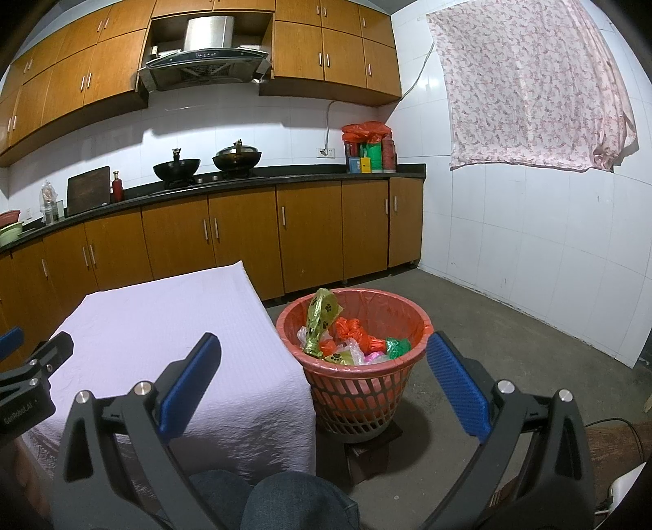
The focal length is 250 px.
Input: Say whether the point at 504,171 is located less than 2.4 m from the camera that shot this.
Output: yes
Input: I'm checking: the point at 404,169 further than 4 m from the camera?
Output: no
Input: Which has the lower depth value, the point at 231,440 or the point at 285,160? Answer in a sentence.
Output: The nearer one is the point at 231,440.
